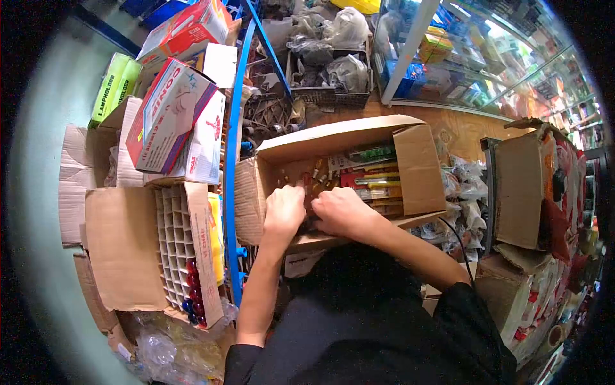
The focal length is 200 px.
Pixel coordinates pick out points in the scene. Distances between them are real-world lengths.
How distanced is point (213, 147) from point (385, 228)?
33.5cm

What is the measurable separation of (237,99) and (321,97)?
68.6 cm

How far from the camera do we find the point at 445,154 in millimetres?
959

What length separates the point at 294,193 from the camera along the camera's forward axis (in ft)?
1.208

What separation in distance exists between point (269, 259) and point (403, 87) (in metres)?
0.942

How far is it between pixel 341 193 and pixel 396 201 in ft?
0.552

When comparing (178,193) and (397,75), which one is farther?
(397,75)

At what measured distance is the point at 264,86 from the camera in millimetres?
1050

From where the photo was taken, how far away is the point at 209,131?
311mm

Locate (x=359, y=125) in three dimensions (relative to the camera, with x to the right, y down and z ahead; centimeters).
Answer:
(10.0, -14.6, 37.7)

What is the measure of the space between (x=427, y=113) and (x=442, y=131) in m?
0.145

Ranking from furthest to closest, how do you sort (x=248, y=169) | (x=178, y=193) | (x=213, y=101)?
1. (x=248, y=169)
2. (x=213, y=101)
3. (x=178, y=193)

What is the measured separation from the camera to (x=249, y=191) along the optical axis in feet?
1.260

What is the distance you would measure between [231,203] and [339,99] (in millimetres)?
835

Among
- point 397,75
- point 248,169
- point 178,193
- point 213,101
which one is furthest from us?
point 397,75

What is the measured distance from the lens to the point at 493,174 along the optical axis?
0.950 feet

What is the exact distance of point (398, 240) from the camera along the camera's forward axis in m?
0.286

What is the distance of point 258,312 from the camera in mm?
291

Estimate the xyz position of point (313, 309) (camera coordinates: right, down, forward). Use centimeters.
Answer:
(0.6, 26.7, 41.2)

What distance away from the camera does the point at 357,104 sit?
3.163ft

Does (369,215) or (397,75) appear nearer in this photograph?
(369,215)

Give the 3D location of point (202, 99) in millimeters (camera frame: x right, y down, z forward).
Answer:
(-165, -147, 239)

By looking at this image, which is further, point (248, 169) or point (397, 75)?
point (397, 75)
